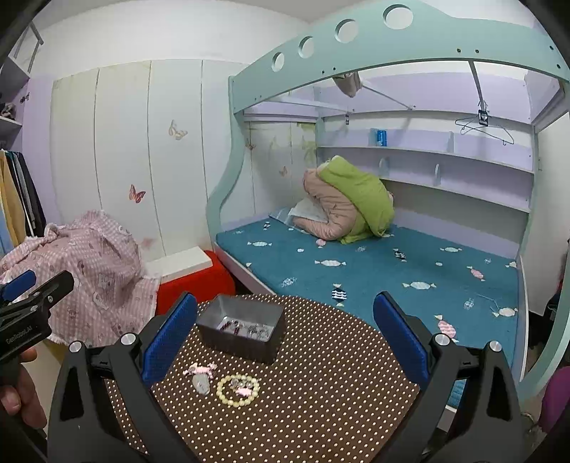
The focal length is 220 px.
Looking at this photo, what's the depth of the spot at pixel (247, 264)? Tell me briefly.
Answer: The z-distance from the camera to the spot at pixel (247, 264) is 125.7 cm.
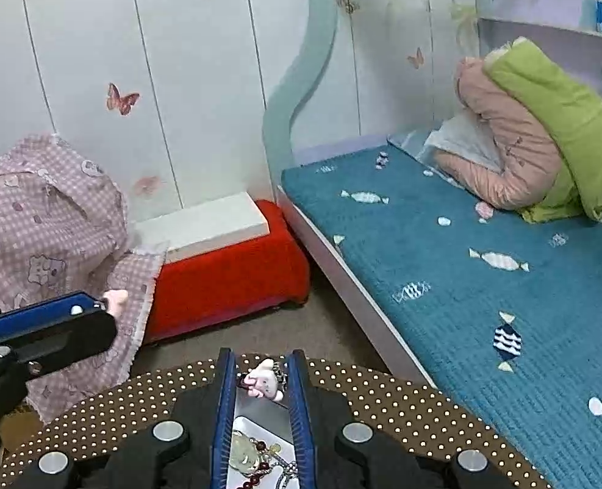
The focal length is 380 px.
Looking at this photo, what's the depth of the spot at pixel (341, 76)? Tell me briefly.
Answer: The z-distance from the camera to the spot at pixel (341, 76) is 141.7 cm.
